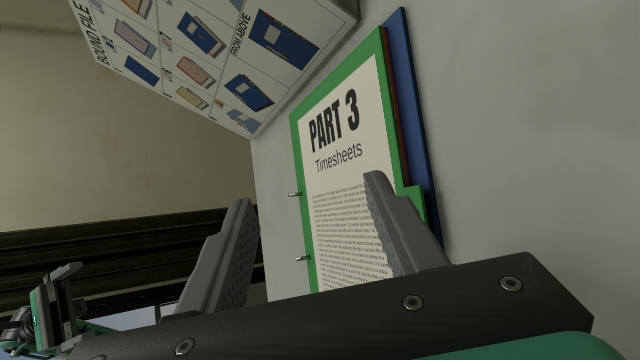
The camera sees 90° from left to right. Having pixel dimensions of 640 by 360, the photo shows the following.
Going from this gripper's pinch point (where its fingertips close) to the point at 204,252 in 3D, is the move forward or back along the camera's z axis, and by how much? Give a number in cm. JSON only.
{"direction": "back", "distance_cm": 4.0}

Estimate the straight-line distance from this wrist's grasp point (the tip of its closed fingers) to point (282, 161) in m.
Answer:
0.35

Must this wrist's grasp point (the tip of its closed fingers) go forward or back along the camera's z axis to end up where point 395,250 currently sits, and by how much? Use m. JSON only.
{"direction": "back", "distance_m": 0.061}

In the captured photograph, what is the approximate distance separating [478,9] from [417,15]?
0.05 m

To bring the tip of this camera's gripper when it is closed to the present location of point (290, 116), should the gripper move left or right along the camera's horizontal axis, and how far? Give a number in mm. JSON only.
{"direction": "left", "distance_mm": 34}

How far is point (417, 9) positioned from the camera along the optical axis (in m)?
0.22

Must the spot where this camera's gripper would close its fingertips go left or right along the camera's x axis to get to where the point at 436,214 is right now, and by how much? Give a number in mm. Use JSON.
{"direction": "right", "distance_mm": 84}

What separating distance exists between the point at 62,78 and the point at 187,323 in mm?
1822

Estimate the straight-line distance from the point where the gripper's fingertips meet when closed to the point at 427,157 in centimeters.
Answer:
10.2

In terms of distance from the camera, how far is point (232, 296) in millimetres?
111

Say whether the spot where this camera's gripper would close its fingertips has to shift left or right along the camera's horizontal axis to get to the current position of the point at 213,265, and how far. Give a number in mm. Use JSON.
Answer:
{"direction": "left", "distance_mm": 33}

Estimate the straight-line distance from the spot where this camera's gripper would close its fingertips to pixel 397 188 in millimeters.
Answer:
96

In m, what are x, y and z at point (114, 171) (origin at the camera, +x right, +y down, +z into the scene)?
(-0.936, -0.039, 1.463)

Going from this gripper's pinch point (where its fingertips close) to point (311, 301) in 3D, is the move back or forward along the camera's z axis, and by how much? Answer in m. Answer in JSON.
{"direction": "back", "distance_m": 0.090}

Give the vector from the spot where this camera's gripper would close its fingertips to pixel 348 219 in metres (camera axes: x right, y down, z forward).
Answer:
(0.032, 0.027, 0.142)

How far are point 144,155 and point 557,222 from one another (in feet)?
5.48

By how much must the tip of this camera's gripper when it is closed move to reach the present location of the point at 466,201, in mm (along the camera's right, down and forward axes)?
(96, 2, 35)

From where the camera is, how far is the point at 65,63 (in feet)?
4.74

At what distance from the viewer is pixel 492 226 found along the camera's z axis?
185mm

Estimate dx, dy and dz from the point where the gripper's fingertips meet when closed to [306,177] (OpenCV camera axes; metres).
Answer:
(-0.011, -0.014, 0.227)
